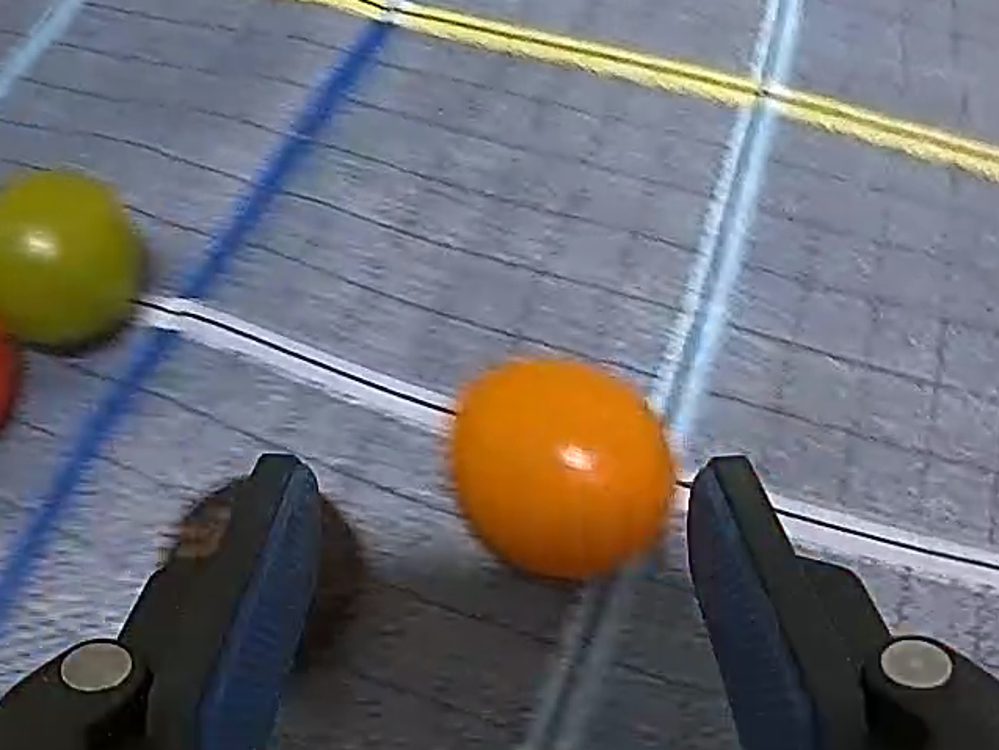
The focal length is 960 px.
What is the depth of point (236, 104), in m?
0.241
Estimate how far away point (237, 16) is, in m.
0.265
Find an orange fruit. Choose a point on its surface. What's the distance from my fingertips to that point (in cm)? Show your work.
Where the fingertips would meet: at (508, 498), depth ≈ 12.9 cm
Orange fruit: at (554, 452), depth ≈ 14.6 cm
Ahead = object depth - fingertip depth = 14.6 - 12.9 = 1.7 cm
Right of the fingertips ≈ 0.7 cm
Down from the fingertips ≈ -0.3 cm
Straight-line distance = √(ahead² + right² + down²) = √(1.7² + 0.7² + (-0.3)²) = 1.9 cm
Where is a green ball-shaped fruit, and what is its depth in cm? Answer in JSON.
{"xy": [57, 247], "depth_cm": 17.5}
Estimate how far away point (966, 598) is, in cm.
15.4
